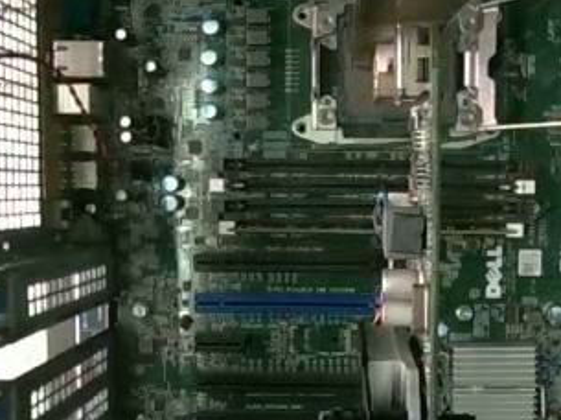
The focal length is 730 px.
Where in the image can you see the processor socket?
(442,52)

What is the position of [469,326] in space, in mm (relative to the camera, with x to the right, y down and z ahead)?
(96, 59, 356)

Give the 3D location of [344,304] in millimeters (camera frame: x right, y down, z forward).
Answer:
(32, 47, 357)

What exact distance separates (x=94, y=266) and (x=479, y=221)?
0.613 feet

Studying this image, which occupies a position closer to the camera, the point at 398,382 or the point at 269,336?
the point at 398,382

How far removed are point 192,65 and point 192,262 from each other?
0.099m

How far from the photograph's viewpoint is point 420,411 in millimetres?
138

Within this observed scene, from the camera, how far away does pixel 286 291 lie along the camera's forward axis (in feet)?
1.203

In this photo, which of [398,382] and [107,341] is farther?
[107,341]

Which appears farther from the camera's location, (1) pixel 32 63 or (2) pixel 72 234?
(2) pixel 72 234

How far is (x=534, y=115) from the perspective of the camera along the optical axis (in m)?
0.349

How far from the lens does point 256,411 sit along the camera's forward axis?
0.371 metres

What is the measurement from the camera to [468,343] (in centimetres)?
35.4

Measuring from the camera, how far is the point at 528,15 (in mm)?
348

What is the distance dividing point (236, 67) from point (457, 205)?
0.424 feet

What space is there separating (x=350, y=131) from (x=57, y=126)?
0.140 metres

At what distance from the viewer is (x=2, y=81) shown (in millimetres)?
308

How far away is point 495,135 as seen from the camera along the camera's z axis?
0.351m
